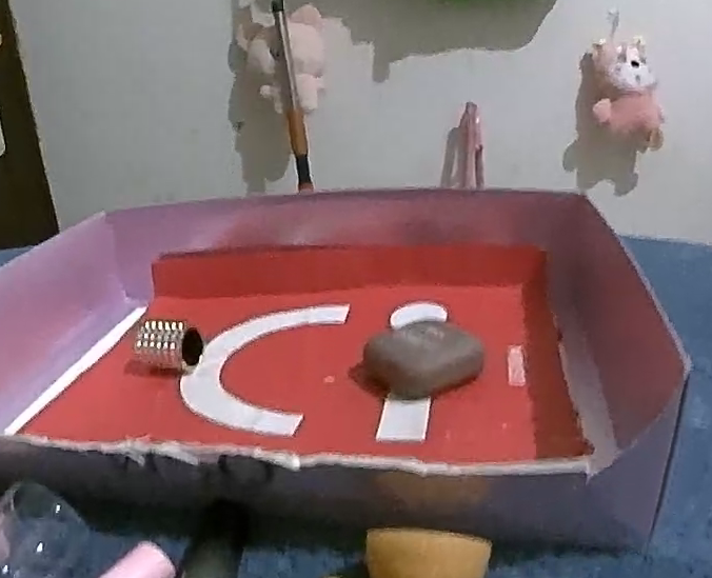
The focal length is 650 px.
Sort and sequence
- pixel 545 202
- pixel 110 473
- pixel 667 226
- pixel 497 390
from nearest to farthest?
pixel 110 473
pixel 497 390
pixel 545 202
pixel 667 226

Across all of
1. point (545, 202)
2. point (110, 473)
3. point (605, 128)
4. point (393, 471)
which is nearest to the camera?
point (393, 471)

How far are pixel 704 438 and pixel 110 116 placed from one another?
154.2 cm

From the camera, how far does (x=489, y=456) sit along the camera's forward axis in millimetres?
241

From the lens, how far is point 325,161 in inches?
59.59

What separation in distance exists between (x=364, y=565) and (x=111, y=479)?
9.5 centimetres

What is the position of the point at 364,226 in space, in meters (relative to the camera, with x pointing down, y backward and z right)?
(-0.038, -0.398, 0.006)

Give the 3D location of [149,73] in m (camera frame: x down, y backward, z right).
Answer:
(-0.544, -1.458, -0.470)

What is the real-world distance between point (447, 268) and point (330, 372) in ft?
0.368

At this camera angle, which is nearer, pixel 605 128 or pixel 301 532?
pixel 301 532

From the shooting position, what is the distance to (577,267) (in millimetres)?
360

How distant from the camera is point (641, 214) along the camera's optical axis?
4.851 feet

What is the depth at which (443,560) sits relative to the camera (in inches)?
6.42

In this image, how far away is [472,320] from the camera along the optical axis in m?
0.359

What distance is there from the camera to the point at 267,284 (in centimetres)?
41.4

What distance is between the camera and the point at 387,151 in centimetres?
149.3

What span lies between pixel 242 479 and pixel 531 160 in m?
1.397

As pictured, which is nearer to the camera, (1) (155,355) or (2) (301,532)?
(2) (301,532)

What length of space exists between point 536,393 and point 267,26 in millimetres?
1265

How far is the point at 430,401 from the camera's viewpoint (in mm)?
284

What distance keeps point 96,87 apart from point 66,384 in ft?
4.484

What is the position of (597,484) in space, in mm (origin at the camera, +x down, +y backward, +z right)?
(53, -175, 73)
